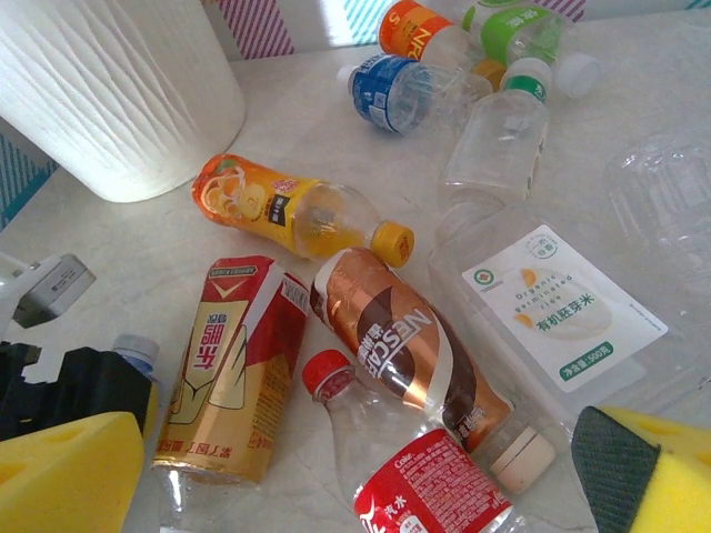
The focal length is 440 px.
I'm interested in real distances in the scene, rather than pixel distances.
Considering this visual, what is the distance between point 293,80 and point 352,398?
437mm

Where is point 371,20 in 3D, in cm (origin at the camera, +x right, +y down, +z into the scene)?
(2.6, -30.1, 52.7)

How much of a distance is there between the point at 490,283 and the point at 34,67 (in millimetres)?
394

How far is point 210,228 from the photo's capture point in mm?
430

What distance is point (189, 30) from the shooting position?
0.421 metres

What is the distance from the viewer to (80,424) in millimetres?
83

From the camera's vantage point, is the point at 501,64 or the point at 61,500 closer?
the point at 61,500

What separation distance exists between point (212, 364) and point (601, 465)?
217mm

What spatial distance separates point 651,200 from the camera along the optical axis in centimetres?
30.8

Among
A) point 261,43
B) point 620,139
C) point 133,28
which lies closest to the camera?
point 620,139

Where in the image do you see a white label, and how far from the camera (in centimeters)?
(544,300), 23.4 centimeters

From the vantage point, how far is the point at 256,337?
268mm

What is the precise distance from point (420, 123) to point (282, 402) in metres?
0.292

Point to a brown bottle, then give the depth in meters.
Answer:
(406,344), 0.239 meters

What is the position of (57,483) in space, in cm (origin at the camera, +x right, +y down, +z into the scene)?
(-4.7, 3.4, 6.9)

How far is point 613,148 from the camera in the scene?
344 millimetres

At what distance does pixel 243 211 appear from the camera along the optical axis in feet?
1.163

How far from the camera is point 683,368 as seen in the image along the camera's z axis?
21.1 centimetres

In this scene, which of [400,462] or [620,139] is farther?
[620,139]
